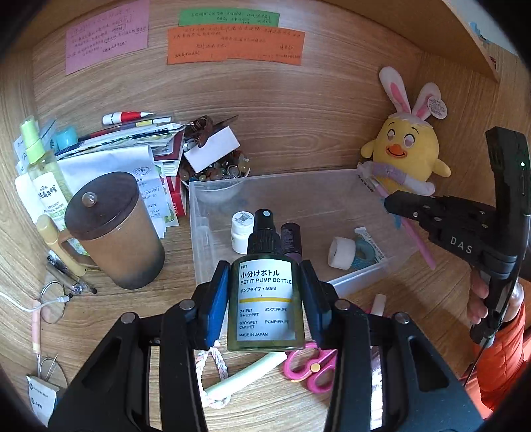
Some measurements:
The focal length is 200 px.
Q1. What depth would a depth sensor at the camera report for the green pump bottle near (264, 300)? I need it in metres. Just the number.
A1. 0.088

Q2. What depth would a depth sensor at the camera report for the white bottle near (242, 221)? I need it in metres. Just the number.
A2. 0.225

Q3. What depth would a depth sensor at the camera report for the yellow plush chick? I need it in metres. Just the number.
A3. 0.302

Q4. Before the grasp: does the green pump bottle near (264, 300) fit within a 0.02 m grip aperture?
A4. no

